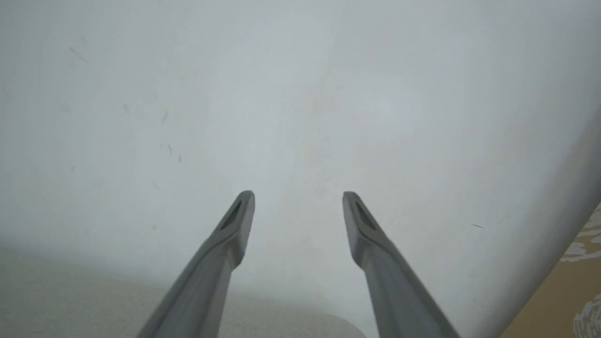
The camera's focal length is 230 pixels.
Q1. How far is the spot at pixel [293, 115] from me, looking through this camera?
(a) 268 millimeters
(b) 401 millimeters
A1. (b)

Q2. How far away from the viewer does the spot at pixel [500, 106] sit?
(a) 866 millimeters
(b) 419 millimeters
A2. (b)

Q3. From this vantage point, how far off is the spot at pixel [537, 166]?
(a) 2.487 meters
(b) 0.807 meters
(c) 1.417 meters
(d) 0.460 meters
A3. (d)

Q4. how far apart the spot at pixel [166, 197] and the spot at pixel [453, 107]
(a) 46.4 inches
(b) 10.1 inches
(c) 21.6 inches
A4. (c)

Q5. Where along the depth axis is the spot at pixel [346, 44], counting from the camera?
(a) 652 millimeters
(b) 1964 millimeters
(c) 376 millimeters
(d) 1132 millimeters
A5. (c)

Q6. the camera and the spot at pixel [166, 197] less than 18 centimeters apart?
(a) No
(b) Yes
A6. (a)

